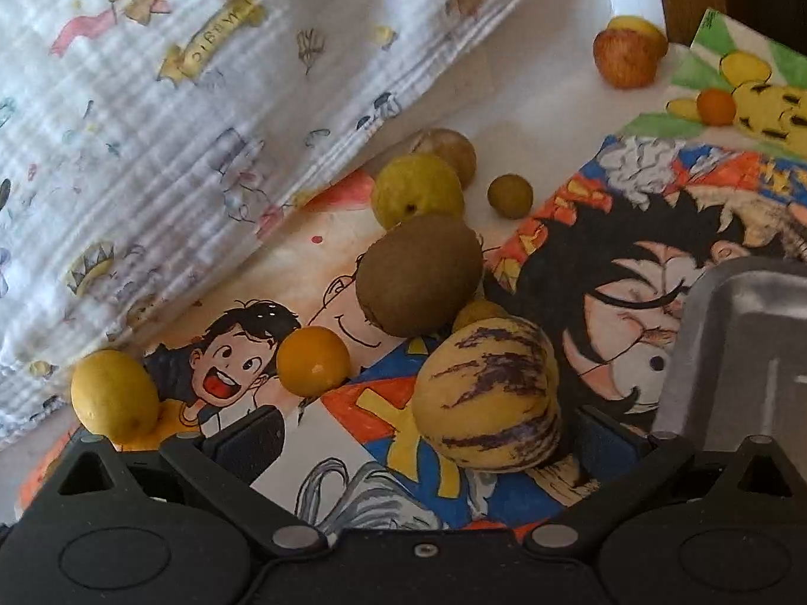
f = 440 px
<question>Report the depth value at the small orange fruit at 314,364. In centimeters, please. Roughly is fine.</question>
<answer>About 19 cm</answer>
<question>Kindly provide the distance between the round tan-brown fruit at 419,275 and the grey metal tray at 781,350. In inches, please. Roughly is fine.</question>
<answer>About 6 in</answer>
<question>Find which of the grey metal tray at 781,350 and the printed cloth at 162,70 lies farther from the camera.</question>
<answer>The printed cloth</answer>
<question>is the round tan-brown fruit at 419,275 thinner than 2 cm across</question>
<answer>No</answer>
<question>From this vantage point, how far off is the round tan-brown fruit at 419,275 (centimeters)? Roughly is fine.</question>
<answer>About 18 cm</answer>
